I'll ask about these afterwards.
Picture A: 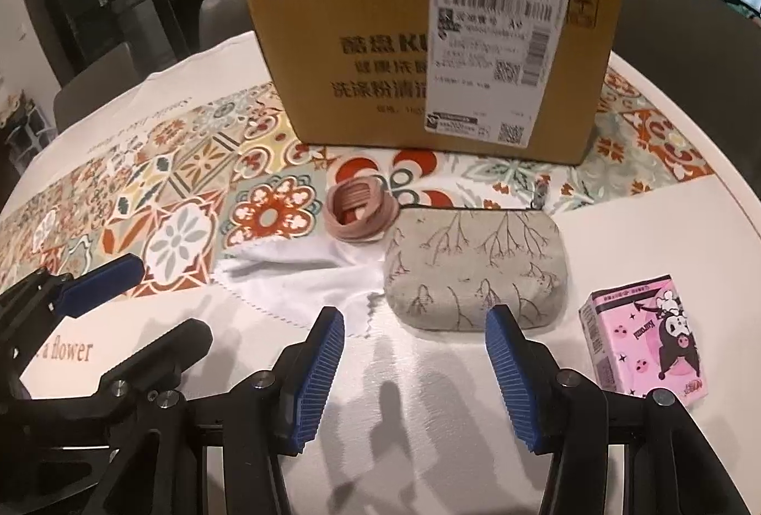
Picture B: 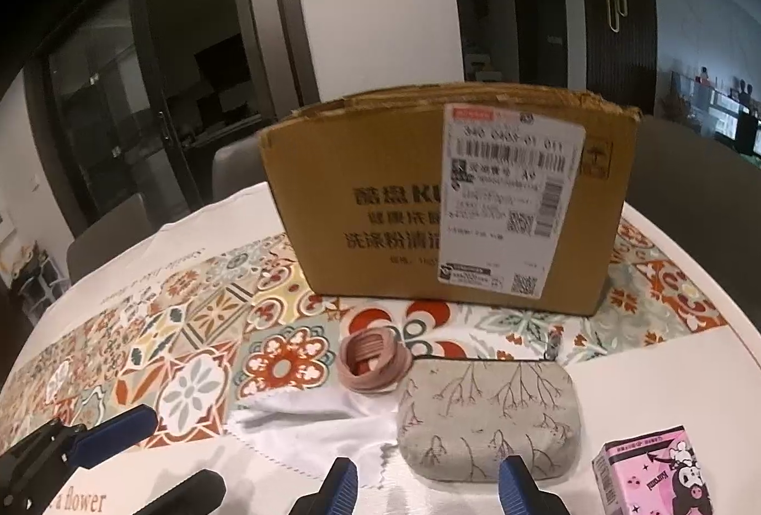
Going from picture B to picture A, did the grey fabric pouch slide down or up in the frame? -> Up.
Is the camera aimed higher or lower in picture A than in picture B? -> Lower.
